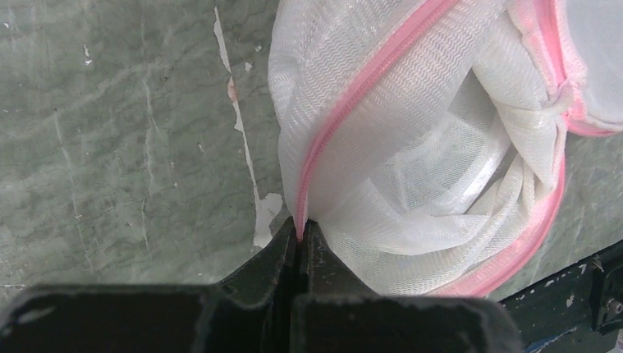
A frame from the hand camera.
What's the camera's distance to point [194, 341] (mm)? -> Roughly 31 millimeters.
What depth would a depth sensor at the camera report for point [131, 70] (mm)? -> Roughly 136 millimeters.
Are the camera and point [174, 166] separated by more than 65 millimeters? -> Yes.
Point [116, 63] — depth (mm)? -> Roughly 134 millimeters.
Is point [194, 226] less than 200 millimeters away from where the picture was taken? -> Yes.
